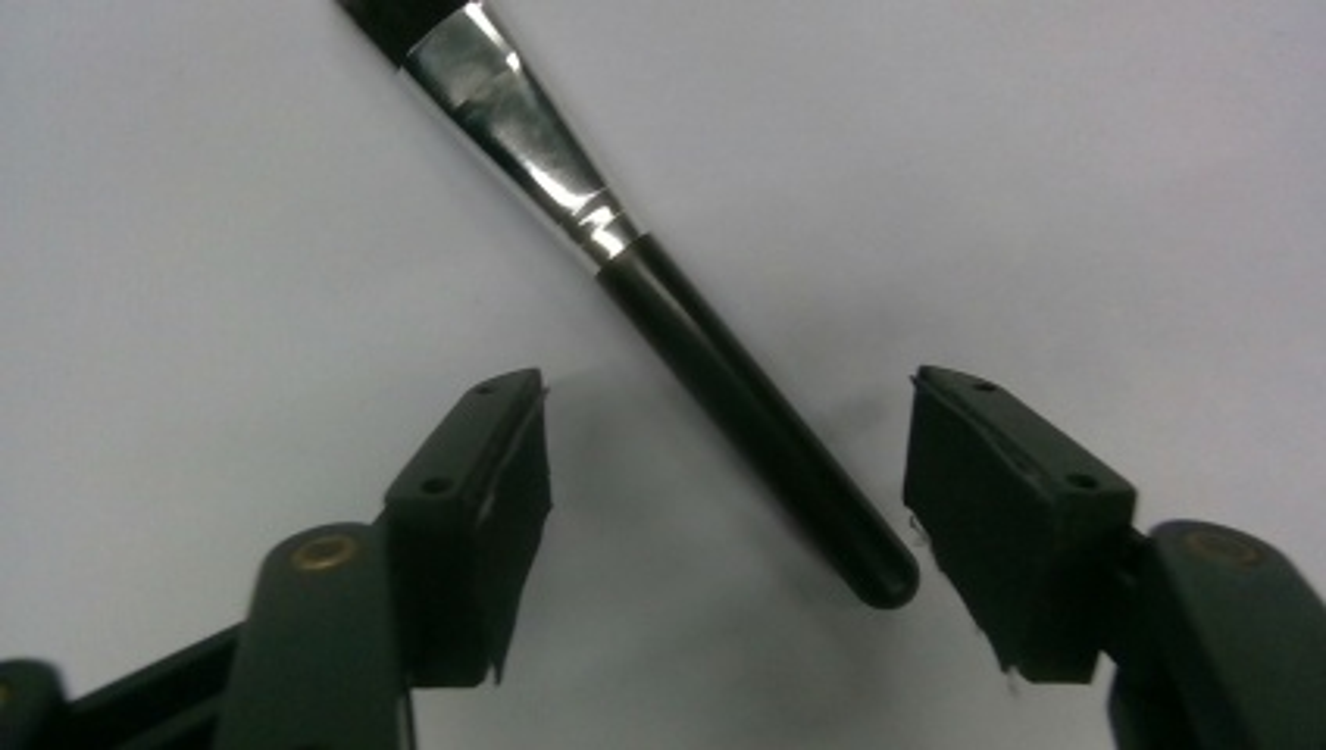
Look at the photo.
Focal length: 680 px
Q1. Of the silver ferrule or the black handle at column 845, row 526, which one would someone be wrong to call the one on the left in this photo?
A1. the black handle

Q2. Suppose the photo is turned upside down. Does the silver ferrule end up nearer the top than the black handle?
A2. no

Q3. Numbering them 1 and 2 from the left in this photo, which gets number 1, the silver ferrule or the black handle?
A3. the silver ferrule

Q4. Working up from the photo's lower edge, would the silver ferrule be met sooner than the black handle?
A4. no

